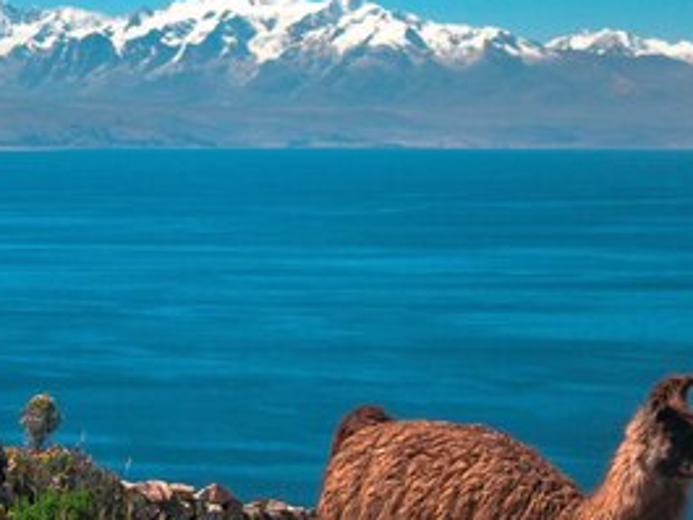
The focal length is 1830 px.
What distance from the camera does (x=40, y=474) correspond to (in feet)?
57.5

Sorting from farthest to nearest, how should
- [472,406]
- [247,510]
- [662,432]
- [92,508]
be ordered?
1. [472,406]
2. [247,510]
3. [92,508]
4. [662,432]

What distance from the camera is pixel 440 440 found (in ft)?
32.4

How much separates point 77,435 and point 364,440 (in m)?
42.3

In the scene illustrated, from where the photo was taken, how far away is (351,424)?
33.9 feet

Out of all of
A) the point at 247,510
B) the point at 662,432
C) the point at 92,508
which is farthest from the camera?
the point at 247,510

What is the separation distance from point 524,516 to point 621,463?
59 centimetres

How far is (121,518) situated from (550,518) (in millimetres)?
7926

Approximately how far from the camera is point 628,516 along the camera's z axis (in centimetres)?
915

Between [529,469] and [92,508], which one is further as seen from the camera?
[92,508]

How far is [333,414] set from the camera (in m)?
60.7

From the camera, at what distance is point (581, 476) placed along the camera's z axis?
4832 centimetres

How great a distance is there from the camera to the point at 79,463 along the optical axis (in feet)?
59.5

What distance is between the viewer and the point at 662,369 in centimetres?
6836

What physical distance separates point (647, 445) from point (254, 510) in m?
10.4

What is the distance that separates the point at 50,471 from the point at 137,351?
55.1m

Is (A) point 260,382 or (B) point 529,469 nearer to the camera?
(B) point 529,469

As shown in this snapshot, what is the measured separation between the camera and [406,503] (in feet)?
31.8

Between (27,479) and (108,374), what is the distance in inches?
1928

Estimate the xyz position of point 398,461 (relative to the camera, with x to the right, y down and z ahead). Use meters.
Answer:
(0.28, 1.09, 9.86)

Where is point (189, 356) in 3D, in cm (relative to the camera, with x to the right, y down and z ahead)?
(-616, 380, 7169)

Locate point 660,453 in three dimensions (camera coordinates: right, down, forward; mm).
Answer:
(1557, 962, 9130)
